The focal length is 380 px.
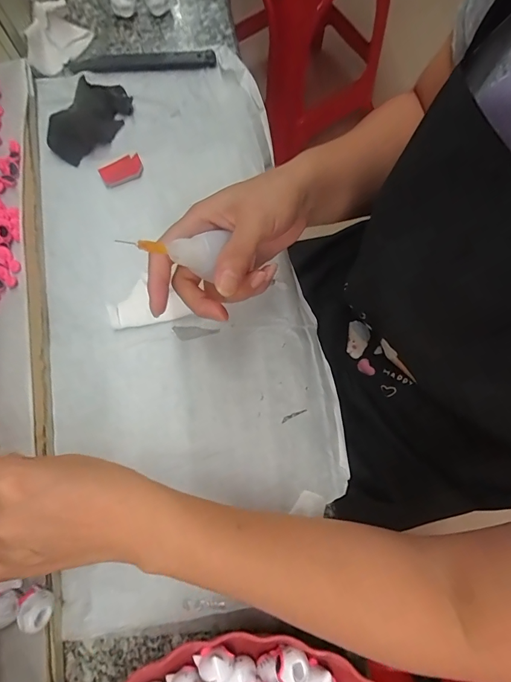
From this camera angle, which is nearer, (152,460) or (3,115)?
(152,460)

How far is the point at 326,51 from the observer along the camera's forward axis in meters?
1.558

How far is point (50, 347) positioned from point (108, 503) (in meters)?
0.172

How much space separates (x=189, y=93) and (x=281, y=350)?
27.8 centimetres

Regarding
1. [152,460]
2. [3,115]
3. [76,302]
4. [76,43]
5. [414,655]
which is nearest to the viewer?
[414,655]

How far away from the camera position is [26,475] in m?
0.191

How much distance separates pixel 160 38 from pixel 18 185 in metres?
0.222

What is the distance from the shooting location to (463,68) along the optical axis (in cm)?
23.7

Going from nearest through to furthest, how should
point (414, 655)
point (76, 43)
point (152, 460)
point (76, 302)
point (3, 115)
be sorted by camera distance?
point (414, 655) → point (152, 460) → point (76, 302) → point (3, 115) → point (76, 43)

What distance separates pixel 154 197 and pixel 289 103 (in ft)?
3.065

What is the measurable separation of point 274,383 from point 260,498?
0.302 ft

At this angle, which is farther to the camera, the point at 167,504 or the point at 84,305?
the point at 84,305

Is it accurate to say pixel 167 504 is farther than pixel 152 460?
No

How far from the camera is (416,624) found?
0.198 metres

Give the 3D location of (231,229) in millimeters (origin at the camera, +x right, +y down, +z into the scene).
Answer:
(-16, -68, 247)

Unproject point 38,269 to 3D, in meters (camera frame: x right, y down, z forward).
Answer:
(-0.189, -0.060, 0.334)

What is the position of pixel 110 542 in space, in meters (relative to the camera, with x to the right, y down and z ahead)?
(-0.081, 0.113, 0.198)

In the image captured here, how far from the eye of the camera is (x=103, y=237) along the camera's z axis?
0.350 metres

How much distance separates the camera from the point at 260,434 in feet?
0.973

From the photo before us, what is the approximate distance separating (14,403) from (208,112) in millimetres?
323

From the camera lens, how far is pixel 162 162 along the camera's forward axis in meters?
0.377

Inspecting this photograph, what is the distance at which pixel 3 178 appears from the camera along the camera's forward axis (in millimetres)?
343

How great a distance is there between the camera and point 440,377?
0.254m
